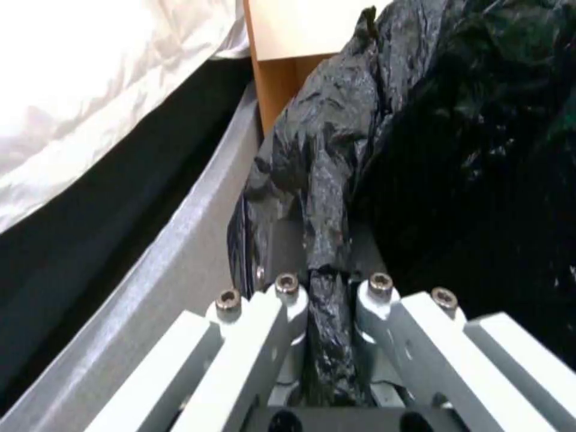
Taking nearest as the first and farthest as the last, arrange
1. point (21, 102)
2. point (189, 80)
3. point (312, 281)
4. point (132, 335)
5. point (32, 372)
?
1. point (312, 281)
2. point (21, 102)
3. point (32, 372)
4. point (132, 335)
5. point (189, 80)

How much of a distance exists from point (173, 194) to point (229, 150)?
0.557 ft

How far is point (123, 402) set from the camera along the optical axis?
0.203 feet

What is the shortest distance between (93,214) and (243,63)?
0.505 m

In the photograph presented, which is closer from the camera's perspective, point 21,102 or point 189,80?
point 21,102

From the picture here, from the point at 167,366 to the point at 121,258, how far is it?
1.333ft

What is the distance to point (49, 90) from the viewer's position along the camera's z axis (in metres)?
0.286

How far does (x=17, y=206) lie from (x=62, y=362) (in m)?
0.150

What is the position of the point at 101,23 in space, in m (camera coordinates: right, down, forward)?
(-0.212, -0.164, 0.327)

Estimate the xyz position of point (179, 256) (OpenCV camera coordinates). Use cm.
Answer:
(-17.3, 4.8, 46.6)

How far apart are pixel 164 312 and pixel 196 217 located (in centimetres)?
13.0

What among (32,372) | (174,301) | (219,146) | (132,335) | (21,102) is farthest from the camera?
(219,146)

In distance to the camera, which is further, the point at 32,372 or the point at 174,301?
the point at 174,301

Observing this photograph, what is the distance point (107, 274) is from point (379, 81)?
0.408 metres

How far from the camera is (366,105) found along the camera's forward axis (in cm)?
11.5

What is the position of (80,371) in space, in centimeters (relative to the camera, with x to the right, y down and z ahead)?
(-24.6, 13.7, 34.2)

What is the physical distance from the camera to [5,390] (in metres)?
0.305

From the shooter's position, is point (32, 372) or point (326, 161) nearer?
point (326, 161)

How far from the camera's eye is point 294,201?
12.7cm

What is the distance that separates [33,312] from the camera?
12.55 inches

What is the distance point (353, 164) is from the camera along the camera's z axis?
11.1 centimetres

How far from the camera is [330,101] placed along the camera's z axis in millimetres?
118

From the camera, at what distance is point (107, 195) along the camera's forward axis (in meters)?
0.388
